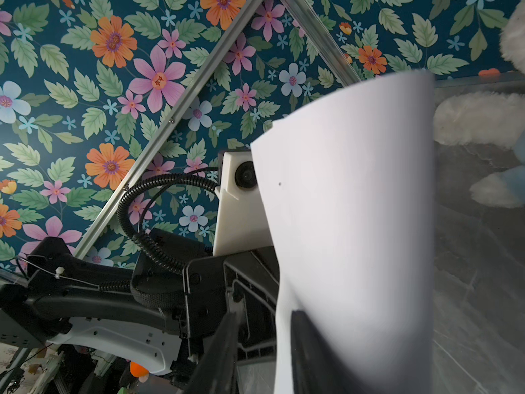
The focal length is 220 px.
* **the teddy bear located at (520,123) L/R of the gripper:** right
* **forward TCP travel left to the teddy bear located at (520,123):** 22.2 cm
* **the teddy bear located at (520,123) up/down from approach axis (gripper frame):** 3.9 cm up
